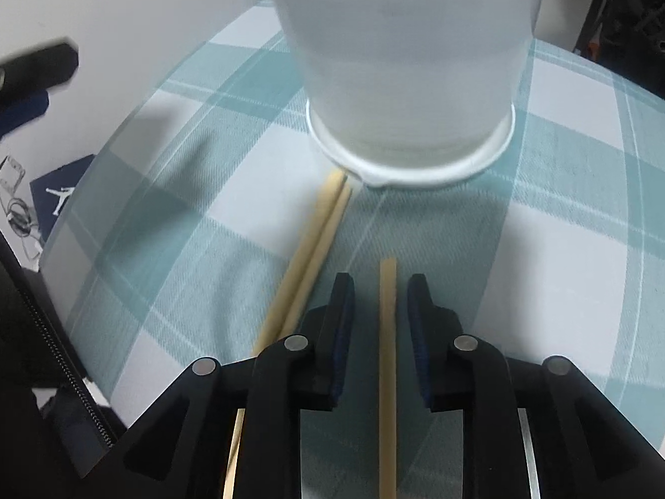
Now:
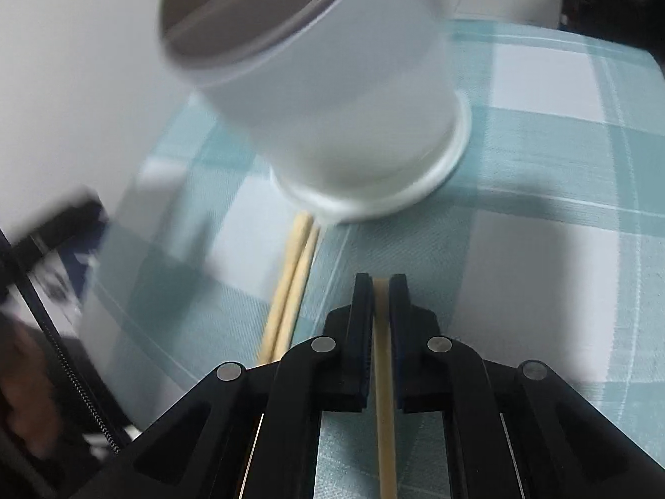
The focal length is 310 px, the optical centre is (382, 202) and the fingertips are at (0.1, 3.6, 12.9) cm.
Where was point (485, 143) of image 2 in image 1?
[521, 142]
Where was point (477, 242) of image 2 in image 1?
[507, 230]
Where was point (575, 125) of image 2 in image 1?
[598, 145]
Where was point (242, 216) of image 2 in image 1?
[259, 162]
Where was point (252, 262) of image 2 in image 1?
[266, 212]
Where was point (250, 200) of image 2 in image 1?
[271, 148]
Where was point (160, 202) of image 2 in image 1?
[163, 133]
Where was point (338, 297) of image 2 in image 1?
[365, 266]
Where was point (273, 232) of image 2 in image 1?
[296, 184]
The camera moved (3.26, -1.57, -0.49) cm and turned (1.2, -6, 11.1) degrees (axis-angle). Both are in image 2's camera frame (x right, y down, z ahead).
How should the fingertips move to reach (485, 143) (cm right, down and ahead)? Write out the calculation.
Match in image 1: (521, 142)
Lens distortion: too large to triangulate
Depth by eye ≈ 16.1 cm
Right of the camera ≈ 5.7 cm
Down from the camera ≈ -3.3 cm
From the fingertips = (right, down, depth) - fingertips = (5.7, -3.3, 16.1) - (0.1, 3.6, 12.9) = (5.6, -6.9, 3.2) cm
Would the fingertips close on that exact spot? no
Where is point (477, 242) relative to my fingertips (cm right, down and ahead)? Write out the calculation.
Match in image 1: (507, 230)
Lens distortion: too large to triangulate
Depth by eye ≈ 13.6 cm
Right of the camera = (x - centre x) * depth / focal length = (477 - 382) * 13.6 / 310 = 4.2 cm
Down from the camera = (y - centre y) * depth / focal length = (242 - 202) * 13.6 / 310 = 1.8 cm
From the fingertips = (right, down, depth) - fingertips = (4.2, 1.8, 13.6) - (0.1, 3.6, 12.9) = (4.1, -1.8, 0.7) cm
Would the fingertips close on that exact spot? maybe
